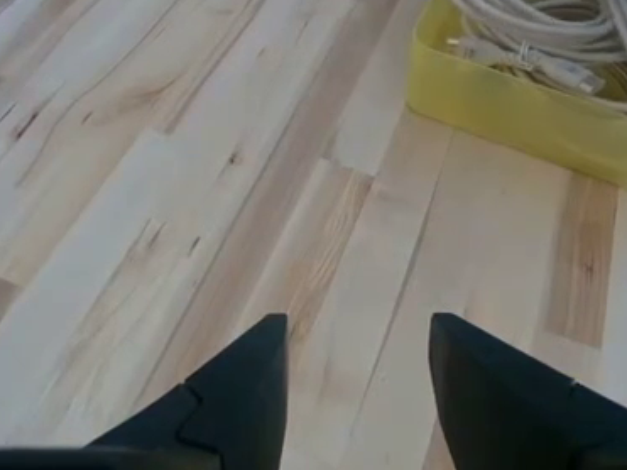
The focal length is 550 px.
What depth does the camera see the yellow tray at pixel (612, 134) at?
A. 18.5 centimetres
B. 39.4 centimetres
B
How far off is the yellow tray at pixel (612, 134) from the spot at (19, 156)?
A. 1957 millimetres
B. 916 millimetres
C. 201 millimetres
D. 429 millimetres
D
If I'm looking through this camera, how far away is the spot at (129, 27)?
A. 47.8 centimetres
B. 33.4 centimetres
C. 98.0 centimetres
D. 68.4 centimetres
A
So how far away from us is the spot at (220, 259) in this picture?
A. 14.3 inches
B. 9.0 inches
A
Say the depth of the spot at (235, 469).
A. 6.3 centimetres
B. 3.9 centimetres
A
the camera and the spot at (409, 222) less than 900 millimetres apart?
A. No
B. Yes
B
